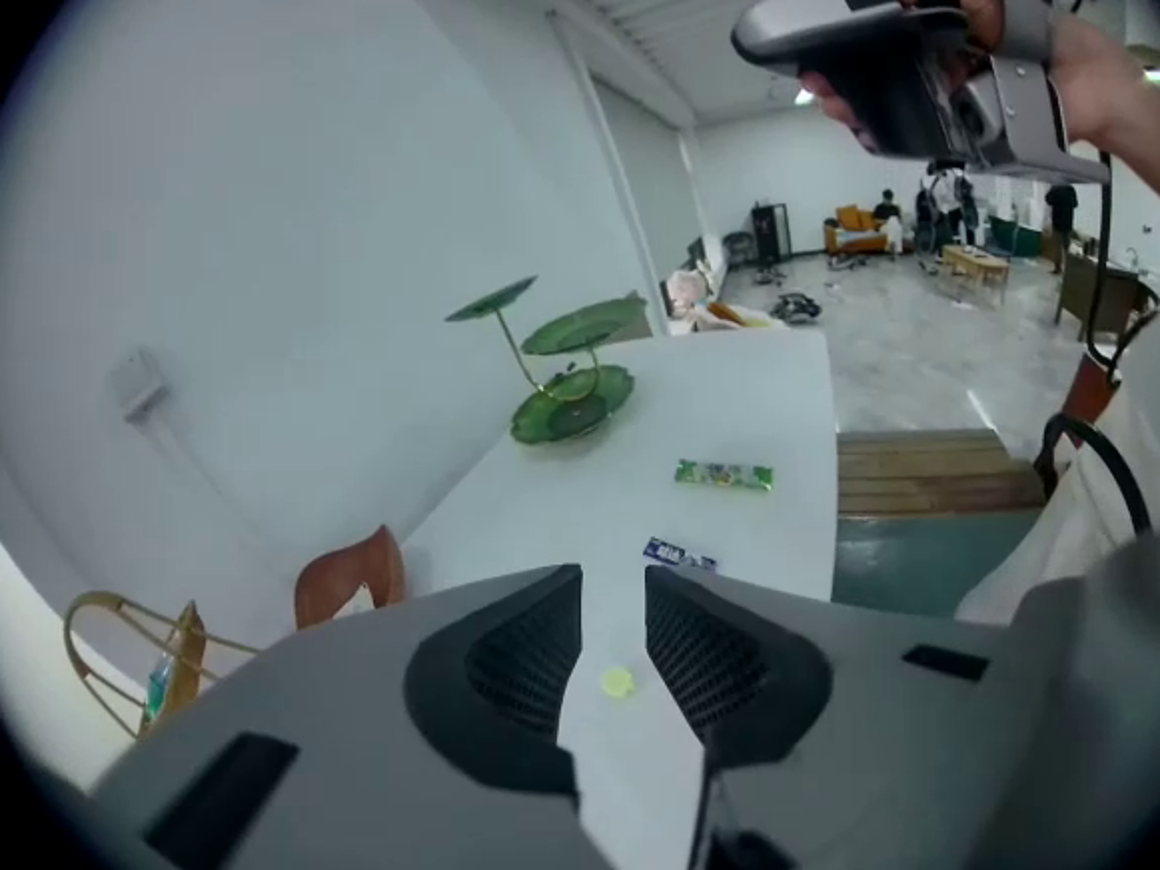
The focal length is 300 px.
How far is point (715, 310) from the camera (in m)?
2.49
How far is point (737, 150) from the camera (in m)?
3.66
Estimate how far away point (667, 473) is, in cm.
39.5
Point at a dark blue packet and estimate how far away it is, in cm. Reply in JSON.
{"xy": [677, 555], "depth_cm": 28.6}
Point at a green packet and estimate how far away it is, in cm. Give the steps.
Position in the image: (725, 475)
Edge pixels: (675, 472), (773, 480)
Span in the image = √((773 - 675)² + (480 - 472)²) = 98 px
True span ≈ 11.9 cm
Depth = focal length × true span / span in the image = 300 × 11.9 / 98 = 36.4 cm
